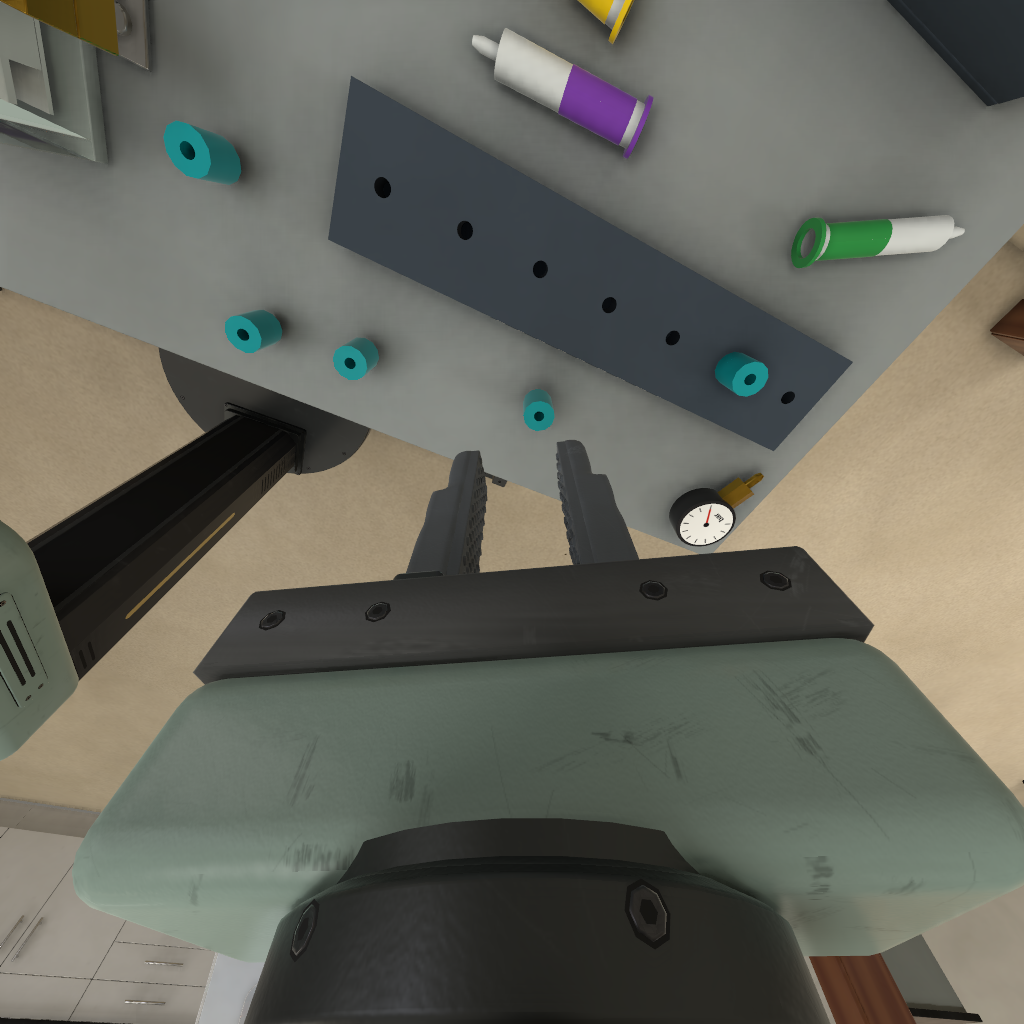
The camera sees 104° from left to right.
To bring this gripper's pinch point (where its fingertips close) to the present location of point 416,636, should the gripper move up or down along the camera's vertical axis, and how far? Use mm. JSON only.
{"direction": "down", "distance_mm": 40}

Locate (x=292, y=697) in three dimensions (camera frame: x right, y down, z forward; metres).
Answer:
(-0.033, 0.028, 0.060)

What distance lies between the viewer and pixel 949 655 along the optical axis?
166.2 centimetres

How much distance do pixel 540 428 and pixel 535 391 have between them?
0.96 inches

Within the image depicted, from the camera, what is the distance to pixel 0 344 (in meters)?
1.002

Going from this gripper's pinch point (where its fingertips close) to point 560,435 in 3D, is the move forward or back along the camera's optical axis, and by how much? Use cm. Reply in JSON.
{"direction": "forward", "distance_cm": 10.7}

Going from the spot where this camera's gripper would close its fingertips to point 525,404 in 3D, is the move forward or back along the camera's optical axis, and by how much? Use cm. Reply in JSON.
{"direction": "forward", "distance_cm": 6.8}

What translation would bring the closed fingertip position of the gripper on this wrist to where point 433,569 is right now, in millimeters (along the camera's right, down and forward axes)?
(-23, 33, -62)

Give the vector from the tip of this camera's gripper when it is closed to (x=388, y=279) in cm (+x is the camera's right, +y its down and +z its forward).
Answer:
(-7.2, -11.0, 5.6)

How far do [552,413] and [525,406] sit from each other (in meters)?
0.016

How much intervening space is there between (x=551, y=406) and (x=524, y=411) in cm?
1.6

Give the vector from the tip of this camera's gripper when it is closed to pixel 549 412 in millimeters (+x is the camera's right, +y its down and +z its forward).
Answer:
(18, -38, 63)

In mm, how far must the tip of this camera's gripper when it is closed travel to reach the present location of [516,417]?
109

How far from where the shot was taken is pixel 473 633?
0.067 meters

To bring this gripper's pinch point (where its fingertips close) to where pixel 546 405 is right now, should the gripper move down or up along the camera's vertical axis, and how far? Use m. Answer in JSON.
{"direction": "up", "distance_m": 0.042}

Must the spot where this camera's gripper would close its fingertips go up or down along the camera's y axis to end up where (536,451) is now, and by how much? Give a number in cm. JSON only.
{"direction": "up", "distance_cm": 2.4}

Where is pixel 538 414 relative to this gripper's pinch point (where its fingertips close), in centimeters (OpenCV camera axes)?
(1.2, -4.0, 7.5)

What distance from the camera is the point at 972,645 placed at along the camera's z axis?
1.624 meters

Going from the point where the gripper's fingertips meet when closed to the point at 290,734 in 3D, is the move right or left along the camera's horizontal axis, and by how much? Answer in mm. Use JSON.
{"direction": "left", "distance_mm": 35}

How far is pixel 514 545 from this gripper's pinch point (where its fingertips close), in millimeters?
1197
